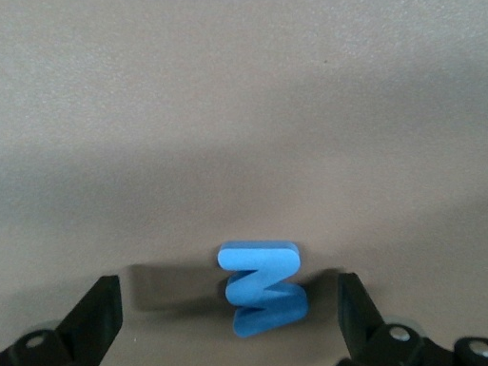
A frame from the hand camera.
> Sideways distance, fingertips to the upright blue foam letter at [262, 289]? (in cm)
1.4 to the right
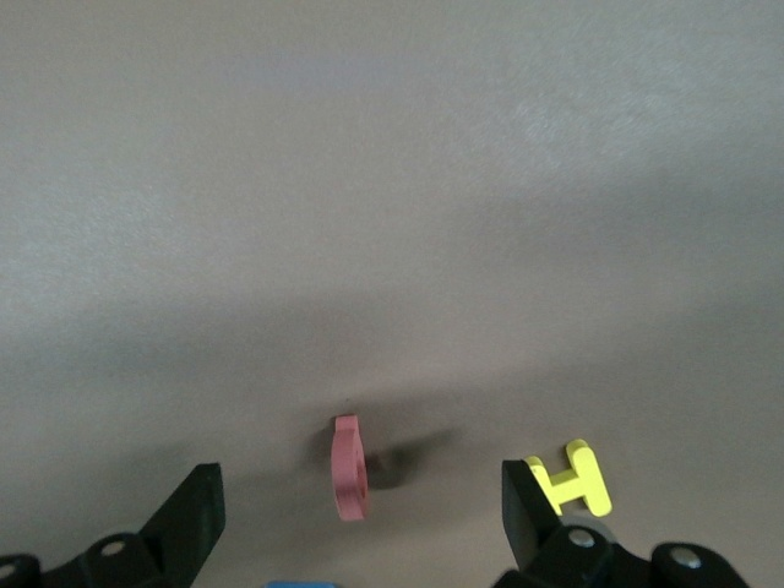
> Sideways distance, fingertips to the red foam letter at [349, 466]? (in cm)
0.5 to the left
